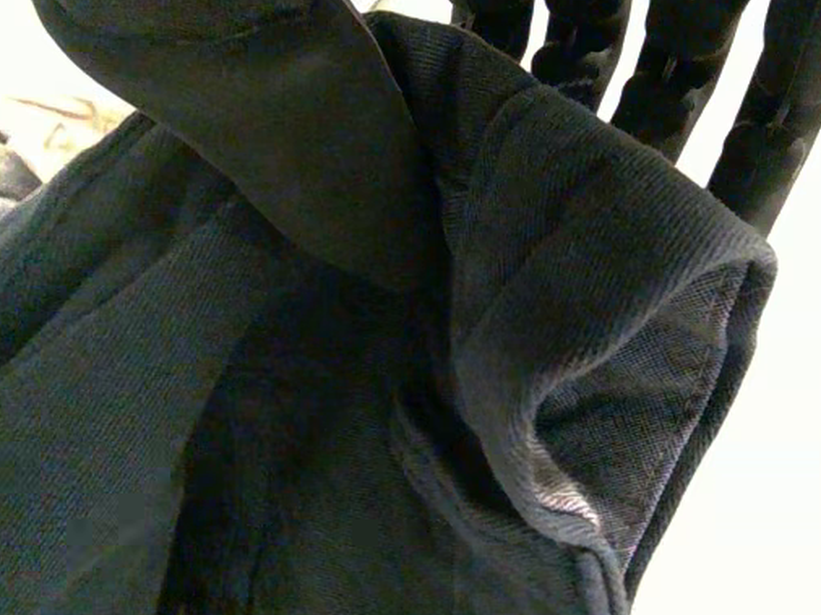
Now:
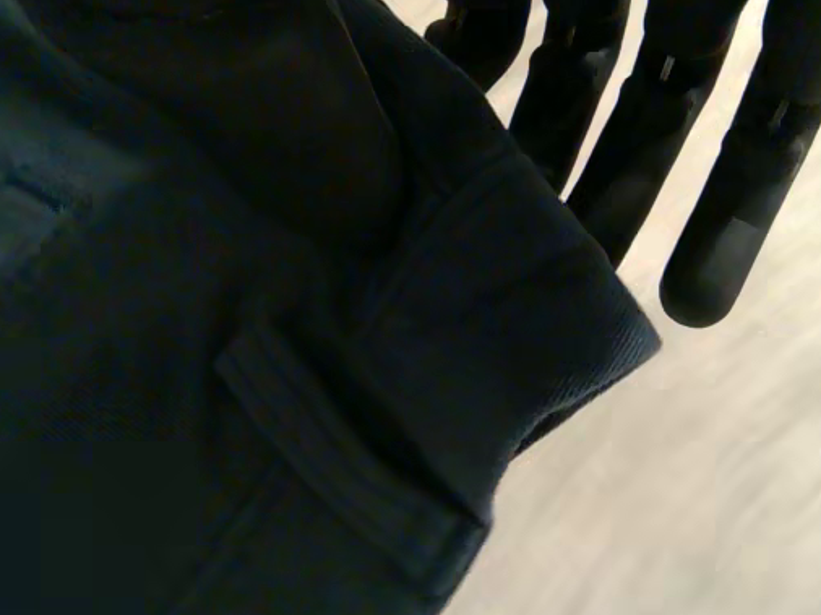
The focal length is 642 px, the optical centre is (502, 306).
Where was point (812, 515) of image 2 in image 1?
out of view
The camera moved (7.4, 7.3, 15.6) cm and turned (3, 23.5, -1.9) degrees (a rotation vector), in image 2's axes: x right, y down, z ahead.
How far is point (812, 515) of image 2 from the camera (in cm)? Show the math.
Same point in image 1: out of view, so can't triangulate
Depth by eye ≈ 57.3 cm
